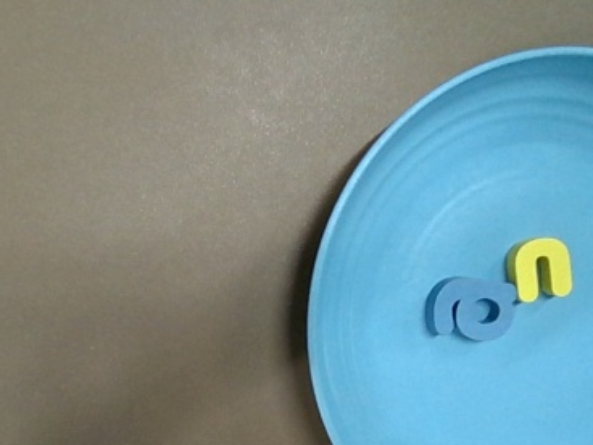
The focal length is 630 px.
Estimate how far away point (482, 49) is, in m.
0.24
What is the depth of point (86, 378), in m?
0.23
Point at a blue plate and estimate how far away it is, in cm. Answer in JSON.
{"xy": [558, 439], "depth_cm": 26.0}
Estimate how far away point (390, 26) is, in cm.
23.4
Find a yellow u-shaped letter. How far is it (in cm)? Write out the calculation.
Location: (537, 258)
Edges: (507, 275), (569, 263)
Size in the image = sqrt((569 - 507)^2 + (275 - 263)^2) = 63 px
Real size: about 2.5 cm
Distance from the camera = focal length * real size / size in the image = 630 * 2.5 / 63 = 25.0 cm
